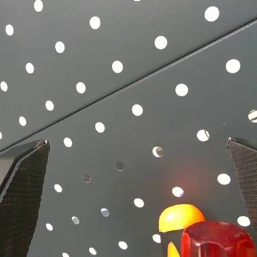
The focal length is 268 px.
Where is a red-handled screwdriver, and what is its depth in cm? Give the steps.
Position in the image: (219, 253)
Edges: (181, 251), (255, 251)
Span in the image = 255 - 181 = 74 px
Physical span ~ 2.9 cm
Depth = focal length * physical span / span in the image = 268 * 2.9 / 74 = 10.5 cm
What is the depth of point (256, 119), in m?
0.117
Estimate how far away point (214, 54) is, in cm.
11.6
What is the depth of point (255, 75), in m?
0.112
